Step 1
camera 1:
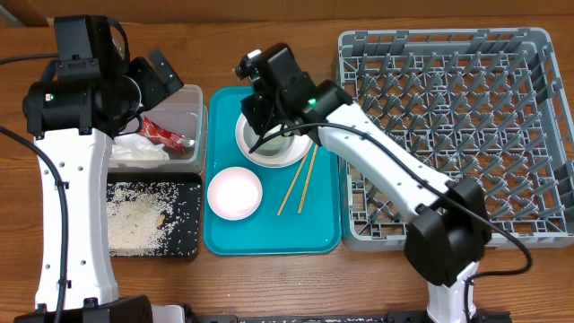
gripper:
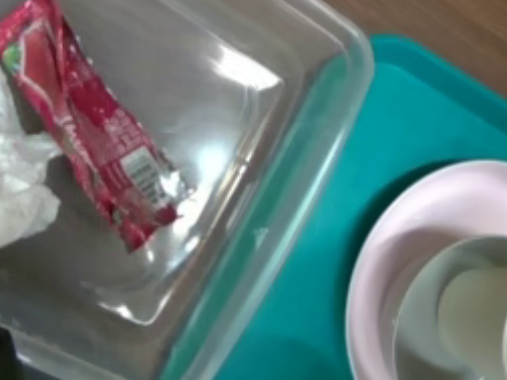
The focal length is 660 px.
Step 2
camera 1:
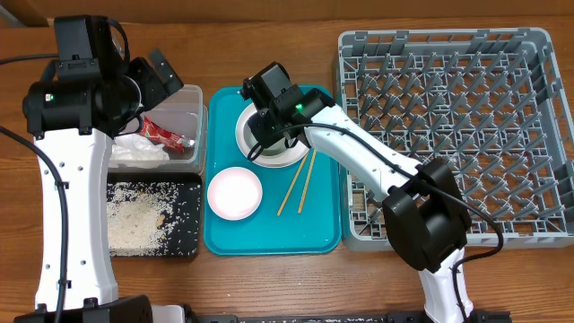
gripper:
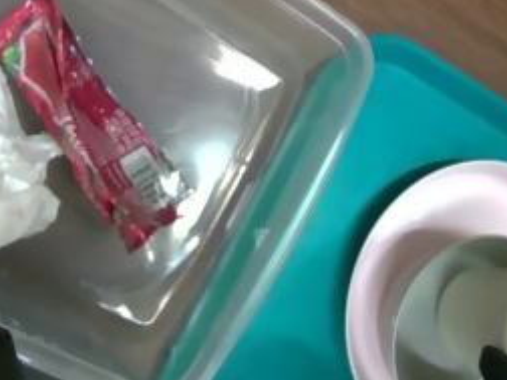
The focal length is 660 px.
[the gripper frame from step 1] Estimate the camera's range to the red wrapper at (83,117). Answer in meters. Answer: 0.33m
